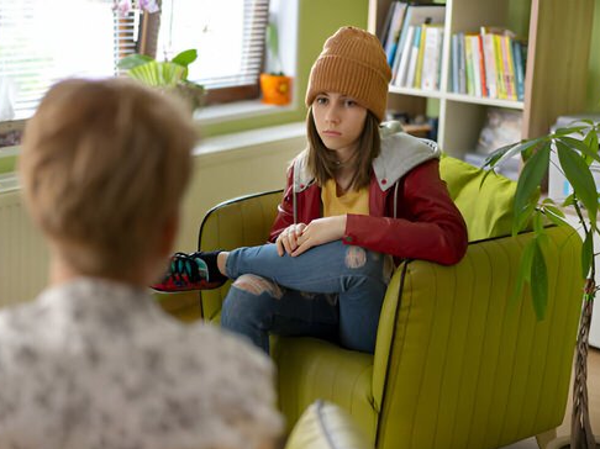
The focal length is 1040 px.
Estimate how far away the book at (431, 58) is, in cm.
413.3
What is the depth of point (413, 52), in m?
4.203
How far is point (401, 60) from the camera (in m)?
4.238
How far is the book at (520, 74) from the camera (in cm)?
383.2
